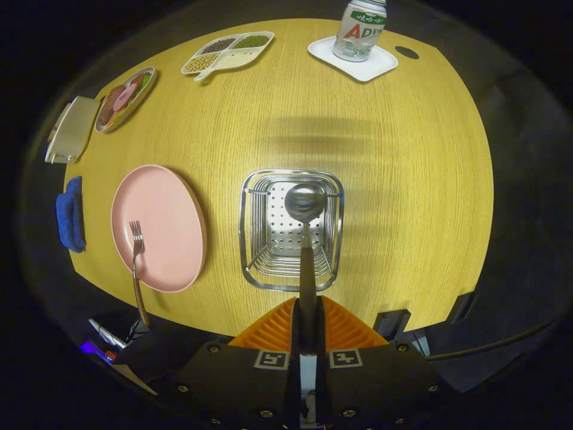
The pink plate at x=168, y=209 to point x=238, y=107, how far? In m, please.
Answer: 0.197 m
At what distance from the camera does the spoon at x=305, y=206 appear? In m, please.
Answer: 0.197 m
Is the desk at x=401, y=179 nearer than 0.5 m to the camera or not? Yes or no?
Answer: Yes
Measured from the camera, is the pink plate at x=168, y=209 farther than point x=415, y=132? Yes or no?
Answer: Yes
